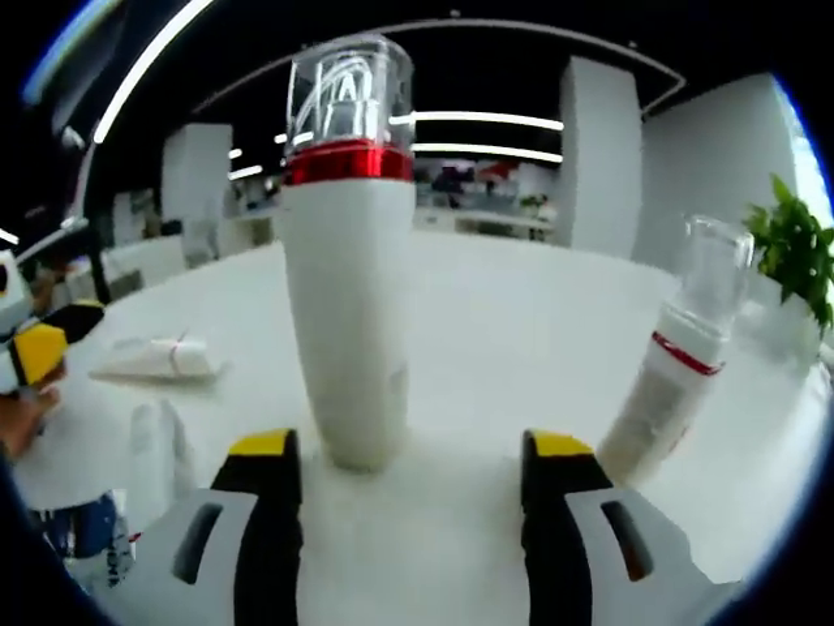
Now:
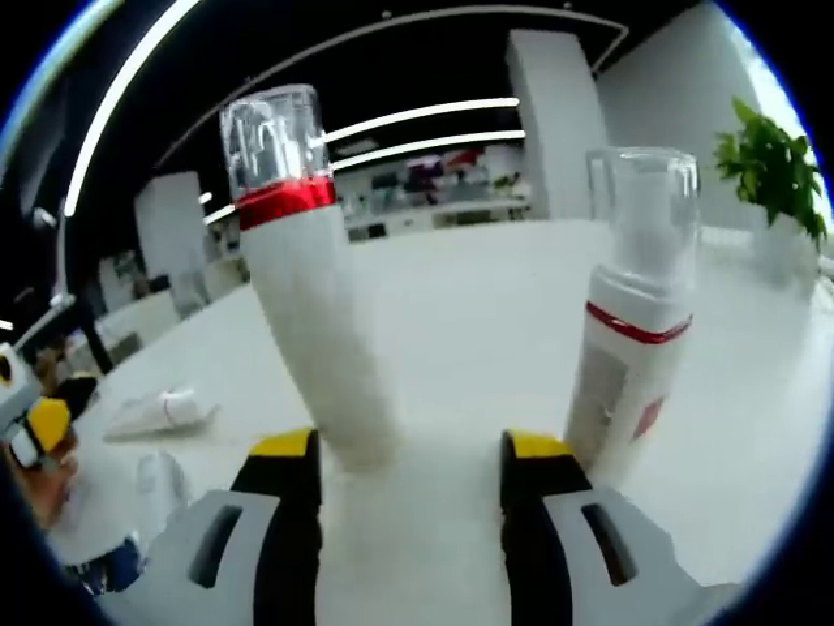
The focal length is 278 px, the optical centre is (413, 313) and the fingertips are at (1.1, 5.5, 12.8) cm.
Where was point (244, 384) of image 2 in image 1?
[260, 346]
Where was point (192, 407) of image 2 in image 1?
[201, 359]
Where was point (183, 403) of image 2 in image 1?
[191, 353]
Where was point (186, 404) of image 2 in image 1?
[196, 355]
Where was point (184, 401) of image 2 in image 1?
[193, 351]
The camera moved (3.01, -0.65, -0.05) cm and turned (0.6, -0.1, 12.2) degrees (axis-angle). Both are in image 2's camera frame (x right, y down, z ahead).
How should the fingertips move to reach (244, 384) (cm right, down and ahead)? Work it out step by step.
In image 1: (260, 346)
Lens distortion: too large to triangulate
Estimated depth ≈ 21.1 cm
Right of the camera ≈ -15.2 cm
Down from the camera ≈ 6.3 cm
From the fingertips = (right, down, depth) − fingertips = (-15.2, 6.3, 21.1) − (1.1, 5.5, 12.8) = (-16.3, 0.8, 8.3) cm
Between the fingers? no
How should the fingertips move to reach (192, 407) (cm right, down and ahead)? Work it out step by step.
In image 1: (201, 359)
Lens distortion: too large to triangulate
Estimated depth ≈ 15.0 cm
Right of the camera ≈ -16.5 cm
Down from the camera ≈ 7.0 cm
From the fingertips = (right, down, depth) − fingertips = (-16.5, 7.0, 15.0) − (1.1, 5.5, 12.8) = (-17.6, 1.5, 2.2) cm
Between the fingers? no
